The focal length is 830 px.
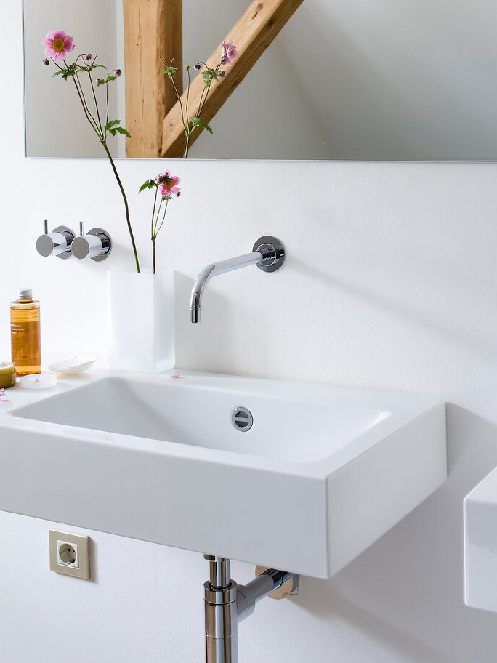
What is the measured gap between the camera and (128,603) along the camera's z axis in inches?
62.6

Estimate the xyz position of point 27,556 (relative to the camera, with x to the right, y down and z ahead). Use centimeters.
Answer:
(-45, 46, 170)

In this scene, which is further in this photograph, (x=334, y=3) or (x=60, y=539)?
(x=60, y=539)

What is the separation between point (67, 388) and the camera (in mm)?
1318

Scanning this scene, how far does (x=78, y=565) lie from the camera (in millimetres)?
1630

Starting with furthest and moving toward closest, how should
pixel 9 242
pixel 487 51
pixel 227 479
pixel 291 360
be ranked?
pixel 9 242
pixel 291 360
pixel 487 51
pixel 227 479

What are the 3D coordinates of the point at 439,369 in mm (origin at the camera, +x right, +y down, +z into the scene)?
(287, 57, 1254)

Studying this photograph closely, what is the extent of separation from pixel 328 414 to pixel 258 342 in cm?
24

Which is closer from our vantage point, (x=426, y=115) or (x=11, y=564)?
(x=426, y=115)

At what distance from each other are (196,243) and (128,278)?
13cm

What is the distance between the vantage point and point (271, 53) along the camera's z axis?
4.36ft

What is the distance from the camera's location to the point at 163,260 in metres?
1.48

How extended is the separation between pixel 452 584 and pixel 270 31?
35.7 inches

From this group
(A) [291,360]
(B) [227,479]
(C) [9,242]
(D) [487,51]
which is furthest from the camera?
(C) [9,242]

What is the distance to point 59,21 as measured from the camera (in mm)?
1529

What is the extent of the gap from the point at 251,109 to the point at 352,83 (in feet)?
0.57

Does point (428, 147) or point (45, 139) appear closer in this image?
point (428, 147)

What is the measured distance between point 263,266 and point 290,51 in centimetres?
34

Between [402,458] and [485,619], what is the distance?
35 cm

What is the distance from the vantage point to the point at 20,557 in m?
1.71

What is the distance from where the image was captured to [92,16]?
1.49 m

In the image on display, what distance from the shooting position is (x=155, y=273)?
1.42 metres

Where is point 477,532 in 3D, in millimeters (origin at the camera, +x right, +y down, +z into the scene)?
(216, 190, 785)
